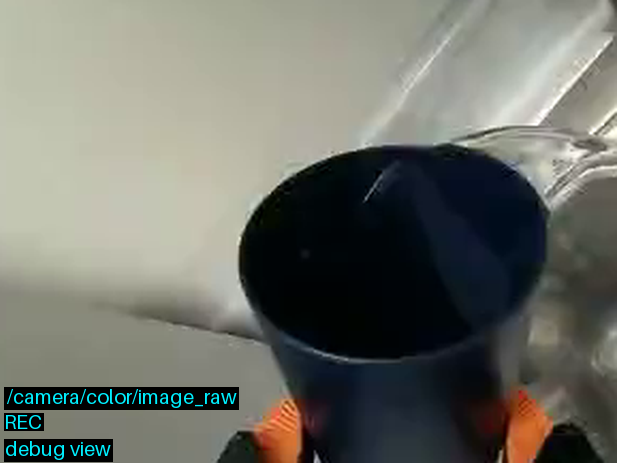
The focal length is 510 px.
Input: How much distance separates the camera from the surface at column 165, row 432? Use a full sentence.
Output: The surface at column 165, row 432 sits 45.1 centimeters from the camera.
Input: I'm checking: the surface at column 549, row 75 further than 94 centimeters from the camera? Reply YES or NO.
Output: NO
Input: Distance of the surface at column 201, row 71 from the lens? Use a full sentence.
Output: By my estimate, the surface at column 201, row 71 is 45.7 centimeters from the camera.
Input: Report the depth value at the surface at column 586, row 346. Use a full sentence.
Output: The surface at column 586, row 346 lies at roughly 47.4 centimeters from the camera.
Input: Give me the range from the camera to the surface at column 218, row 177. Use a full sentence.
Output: From the viewpoint of this photo, the surface at column 218, row 177 is 52.6 centimeters away.
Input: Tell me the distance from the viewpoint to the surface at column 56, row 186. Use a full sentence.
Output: In camera coordinates, the surface at column 56, row 186 has a depth of 50.6 centimeters.
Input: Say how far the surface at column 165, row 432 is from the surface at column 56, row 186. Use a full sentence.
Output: Measured point to point, the surface at column 165, row 432 and the surface at column 56, row 186 are 23.6 centimeters apart.
